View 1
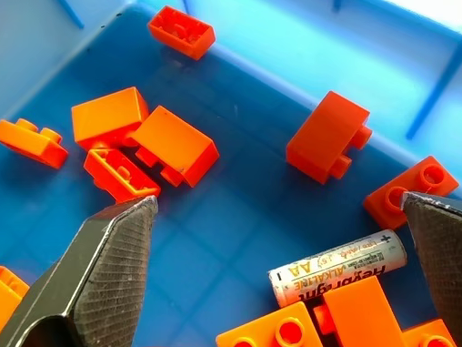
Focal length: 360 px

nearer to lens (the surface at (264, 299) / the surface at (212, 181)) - the surface at (264, 299)
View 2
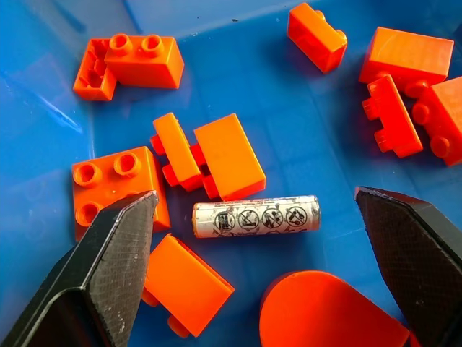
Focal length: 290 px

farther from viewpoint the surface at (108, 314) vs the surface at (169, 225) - the surface at (169, 225)
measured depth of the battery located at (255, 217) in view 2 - 4.1 inches
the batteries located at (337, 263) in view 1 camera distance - 5.0 inches
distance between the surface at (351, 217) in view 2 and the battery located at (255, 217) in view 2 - 1.5 inches
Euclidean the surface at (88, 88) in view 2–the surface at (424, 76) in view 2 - 5.7 inches
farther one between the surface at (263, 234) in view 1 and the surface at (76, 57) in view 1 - the surface at (76, 57) in view 1
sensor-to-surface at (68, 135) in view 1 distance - 7.0 inches
